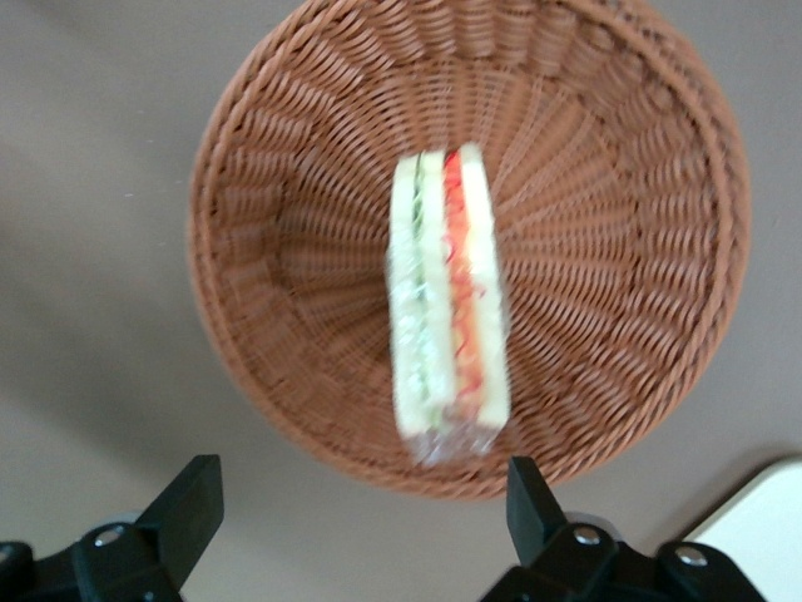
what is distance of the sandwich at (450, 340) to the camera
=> around 0.215 m
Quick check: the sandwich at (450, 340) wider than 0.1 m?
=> nope
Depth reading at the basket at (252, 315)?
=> around 0.295 m
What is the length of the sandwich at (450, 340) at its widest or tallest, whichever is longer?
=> around 0.158 m
